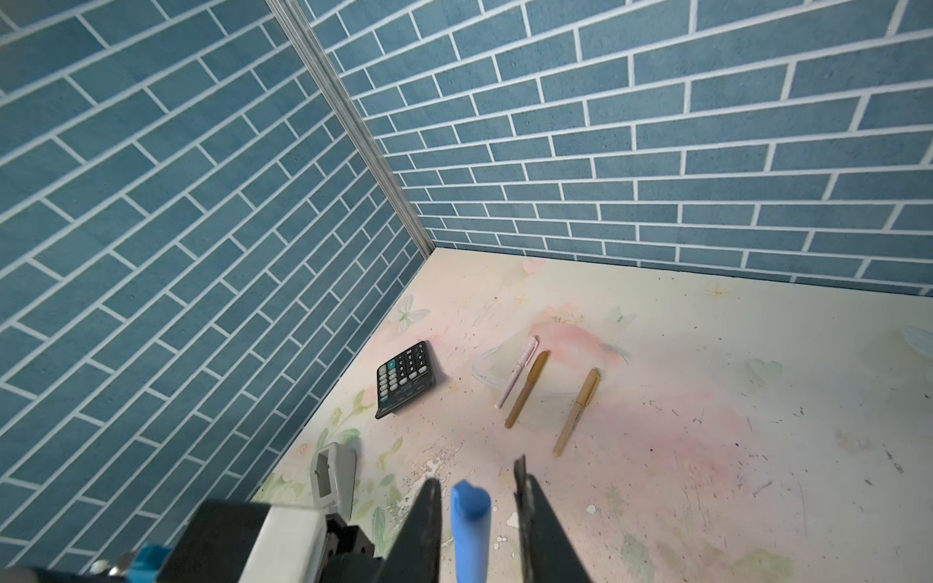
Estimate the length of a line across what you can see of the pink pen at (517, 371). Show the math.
Real span: about 13.8 cm
Endpoints: (498, 408), (536, 336)
Span in the image = sqrt((536 - 498)^2 + (408 - 336)^2) = 81 px
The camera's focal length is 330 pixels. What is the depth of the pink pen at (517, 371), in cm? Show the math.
Depth = focal length * real span / span in the image = 330 * 13.8 / 81 = 56.2 cm
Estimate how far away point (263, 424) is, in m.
0.684
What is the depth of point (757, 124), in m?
0.387
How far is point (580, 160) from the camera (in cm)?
53.3
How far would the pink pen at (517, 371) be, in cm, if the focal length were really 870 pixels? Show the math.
Depth = focal length * real span / span in the image = 870 * 13.8 / 81 = 148.2 cm
